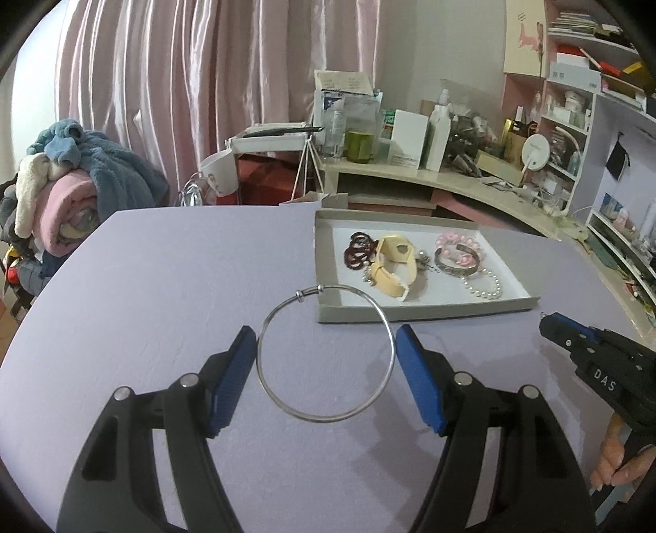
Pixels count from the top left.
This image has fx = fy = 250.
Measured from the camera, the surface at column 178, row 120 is 0.765 meters away.
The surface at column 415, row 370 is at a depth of 0.089 meters.
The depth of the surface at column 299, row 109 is 0.866 meters.
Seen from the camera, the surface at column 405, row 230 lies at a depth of 0.387 meters.
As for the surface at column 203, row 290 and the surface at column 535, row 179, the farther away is the surface at column 535, row 179.
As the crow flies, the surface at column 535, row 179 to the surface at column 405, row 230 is 0.928 meters.
